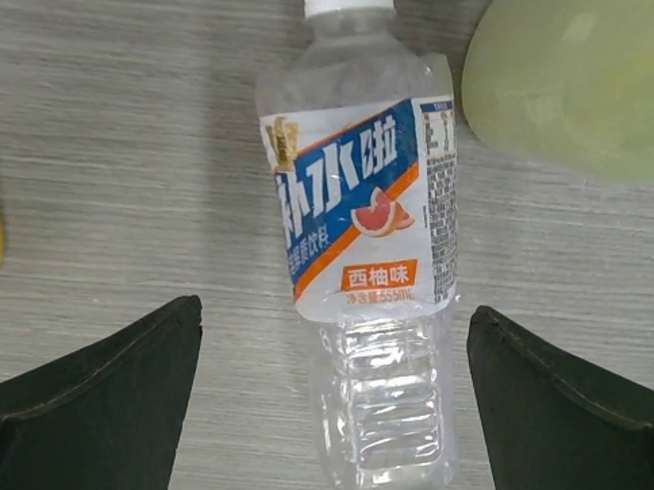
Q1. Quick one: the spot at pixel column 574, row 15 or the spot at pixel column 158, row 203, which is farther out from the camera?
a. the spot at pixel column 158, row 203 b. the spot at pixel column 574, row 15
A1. a

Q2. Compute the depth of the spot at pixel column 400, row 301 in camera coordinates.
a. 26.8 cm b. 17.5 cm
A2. b

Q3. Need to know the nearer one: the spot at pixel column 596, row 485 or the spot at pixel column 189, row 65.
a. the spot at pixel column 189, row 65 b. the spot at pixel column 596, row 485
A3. b

